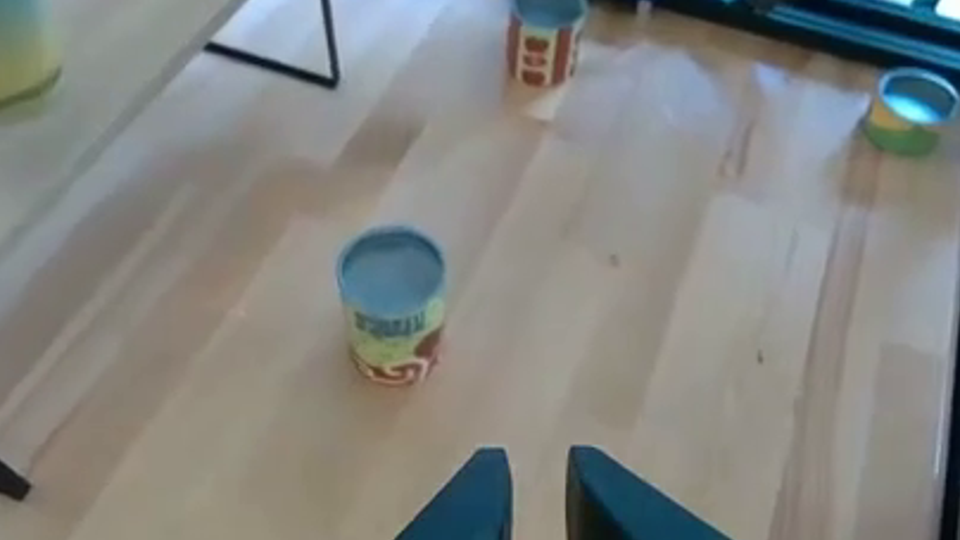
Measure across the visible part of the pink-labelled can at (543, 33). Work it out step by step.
Real span ≈ 5.7 cm
Opposite edges: (510, 28), (578, 39)
Span in pixels = √((578 - 510)² + (39 - 28)²) = 69 px
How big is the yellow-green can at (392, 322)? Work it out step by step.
Real span ≈ 9.9 cm
Opposite edges: (392, 227), (392, 384)
Span in pixels = 384 - 227 = 157 px
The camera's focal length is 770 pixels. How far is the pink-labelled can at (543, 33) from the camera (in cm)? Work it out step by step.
Distance from the camera = focal length · real span / span in pixels = 770 · 5.7 / 69 = 63.6 cm
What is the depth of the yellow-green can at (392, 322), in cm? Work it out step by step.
Distance from the camera = focal length · real span / span in pixels = 770 · 9.9 / 157 = 48.6 cm
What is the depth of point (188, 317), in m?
0.527
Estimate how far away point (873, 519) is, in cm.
46.3
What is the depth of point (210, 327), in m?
0.523
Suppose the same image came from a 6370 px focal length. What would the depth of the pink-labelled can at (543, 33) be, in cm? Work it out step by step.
Distance from the camera = focal length · real span / span in pixels = 6370 · 5.7 / 69 = 526.2 cm
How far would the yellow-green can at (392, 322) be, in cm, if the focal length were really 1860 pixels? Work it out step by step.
Distance from the camera = focal length · real span / span in pixels = 1860 · 9.9 / 157 = 117.3 cm
